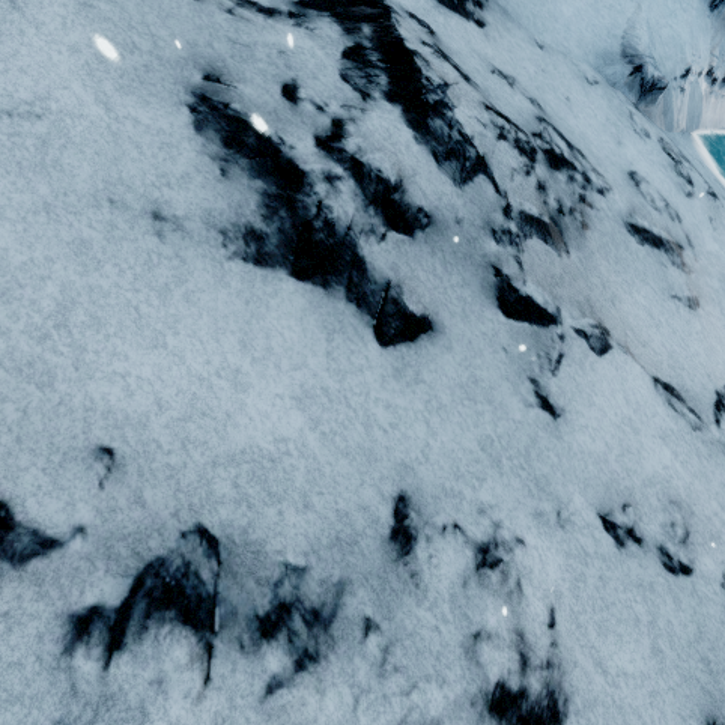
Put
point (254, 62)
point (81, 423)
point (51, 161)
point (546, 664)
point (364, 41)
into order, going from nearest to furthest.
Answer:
point (81, 423) < point (51, 161) < point (546, 664) < point (254, 62) < point (364, 41)

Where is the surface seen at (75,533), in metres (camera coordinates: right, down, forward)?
(-1.38, 0.81, 2.37)

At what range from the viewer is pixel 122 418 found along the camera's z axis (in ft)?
8.98

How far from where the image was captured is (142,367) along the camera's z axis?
115 inches

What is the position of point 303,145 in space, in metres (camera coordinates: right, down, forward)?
(-0.52, -1.89, 4.01)

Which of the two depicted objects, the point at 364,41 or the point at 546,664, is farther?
the point at 364,41

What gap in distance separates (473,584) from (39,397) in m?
2.85

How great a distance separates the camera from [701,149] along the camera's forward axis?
12.0 meters

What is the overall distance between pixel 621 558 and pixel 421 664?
212cm

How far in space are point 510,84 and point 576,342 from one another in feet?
13.0

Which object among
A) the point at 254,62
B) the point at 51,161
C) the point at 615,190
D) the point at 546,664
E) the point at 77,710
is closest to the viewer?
the point at 77,710

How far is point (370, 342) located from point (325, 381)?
0.53 meters

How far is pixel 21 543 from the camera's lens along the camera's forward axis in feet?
7.35

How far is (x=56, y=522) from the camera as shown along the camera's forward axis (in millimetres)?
2348

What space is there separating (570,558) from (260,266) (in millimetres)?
3238

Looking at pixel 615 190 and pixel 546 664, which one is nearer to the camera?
pixel 546 664

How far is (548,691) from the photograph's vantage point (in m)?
3.30

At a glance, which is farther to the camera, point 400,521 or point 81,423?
point 400,521

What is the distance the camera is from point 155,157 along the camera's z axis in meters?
3.47

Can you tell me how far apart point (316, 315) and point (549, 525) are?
243 centimetres

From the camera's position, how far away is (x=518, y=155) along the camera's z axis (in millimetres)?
5382

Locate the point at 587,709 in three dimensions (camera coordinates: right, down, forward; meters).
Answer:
(1.49, 2.29, 3.44)

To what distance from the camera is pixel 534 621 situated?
3437mm
